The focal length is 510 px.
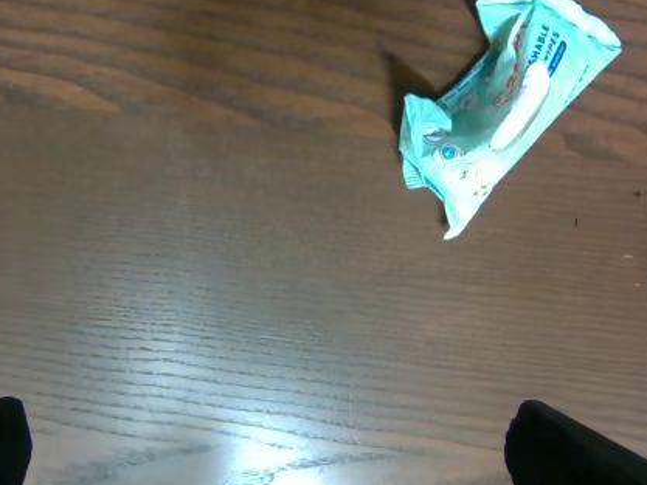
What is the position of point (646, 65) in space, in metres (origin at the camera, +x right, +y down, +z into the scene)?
(0.175, -0.097, 0.297)

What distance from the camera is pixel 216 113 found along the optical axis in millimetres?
263

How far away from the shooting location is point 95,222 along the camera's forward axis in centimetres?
25.9

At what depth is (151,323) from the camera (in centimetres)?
27.0

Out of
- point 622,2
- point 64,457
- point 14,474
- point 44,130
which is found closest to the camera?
point 14,474

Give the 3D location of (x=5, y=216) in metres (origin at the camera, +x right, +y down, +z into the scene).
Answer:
(-0.171, -0.014, 0.251)

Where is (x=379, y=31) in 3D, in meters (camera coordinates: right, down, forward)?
(0.028, -0.111, 0.272)

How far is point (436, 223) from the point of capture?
11.37 inches

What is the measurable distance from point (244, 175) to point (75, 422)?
0.555 feet

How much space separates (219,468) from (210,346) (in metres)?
0.074

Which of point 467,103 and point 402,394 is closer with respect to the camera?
point 467,103

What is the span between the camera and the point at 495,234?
29.5 centimetres

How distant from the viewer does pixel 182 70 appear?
258mm

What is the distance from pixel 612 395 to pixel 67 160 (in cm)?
34.1

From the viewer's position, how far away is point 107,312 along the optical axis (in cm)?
26.6

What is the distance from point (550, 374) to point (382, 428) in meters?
0.104

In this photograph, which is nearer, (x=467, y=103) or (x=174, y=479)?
(x=467, y=103)

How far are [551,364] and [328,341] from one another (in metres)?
0.133

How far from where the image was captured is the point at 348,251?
11.14 inches

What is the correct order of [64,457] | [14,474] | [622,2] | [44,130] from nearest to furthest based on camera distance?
[14,474] < [44,130] < [64,457] < [622,2]

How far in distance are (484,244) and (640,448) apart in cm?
16.3

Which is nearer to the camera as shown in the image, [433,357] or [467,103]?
[467,103]

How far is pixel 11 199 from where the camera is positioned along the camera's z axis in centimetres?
25.1
